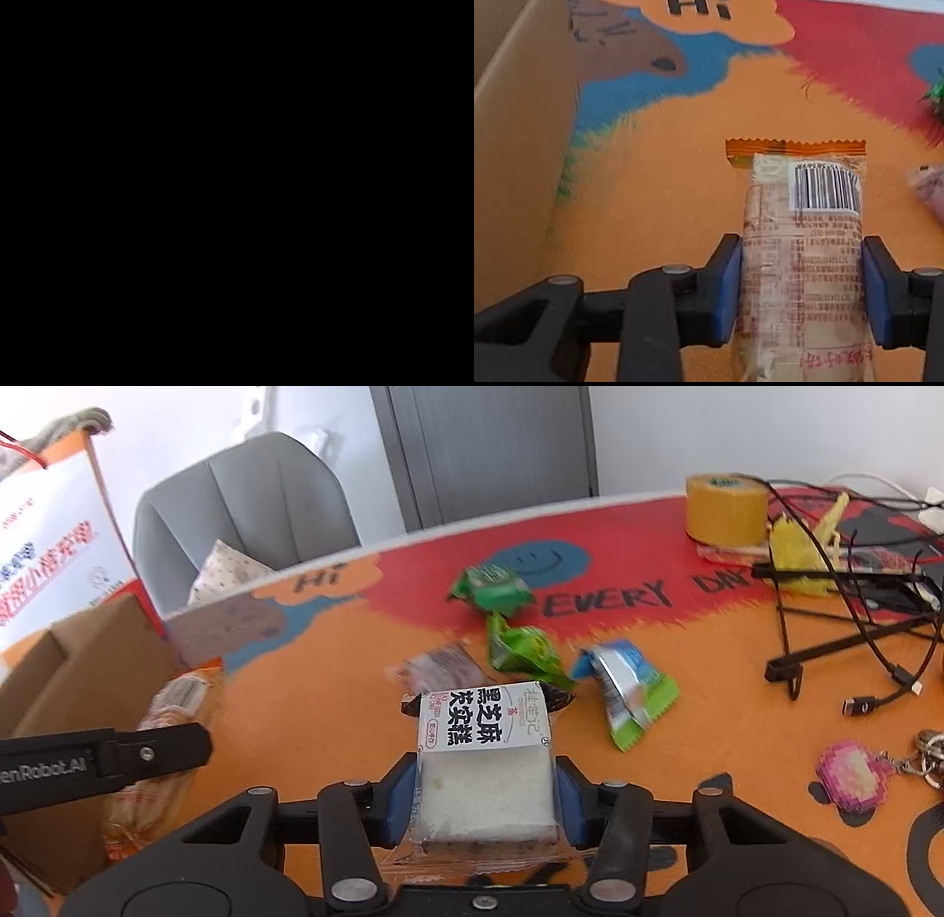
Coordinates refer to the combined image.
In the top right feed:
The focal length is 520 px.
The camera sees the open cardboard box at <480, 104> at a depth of 14.0 cm.
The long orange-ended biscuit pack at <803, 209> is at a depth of 15.0 cm.
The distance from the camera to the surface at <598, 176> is 26.3 cm.
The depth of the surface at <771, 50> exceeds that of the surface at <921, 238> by 10.8 cm.
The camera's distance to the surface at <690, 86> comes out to 32.3 cm.
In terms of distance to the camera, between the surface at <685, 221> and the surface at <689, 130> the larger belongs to the surface at <689, 130>.
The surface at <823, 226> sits 14.6 cm from the camera.
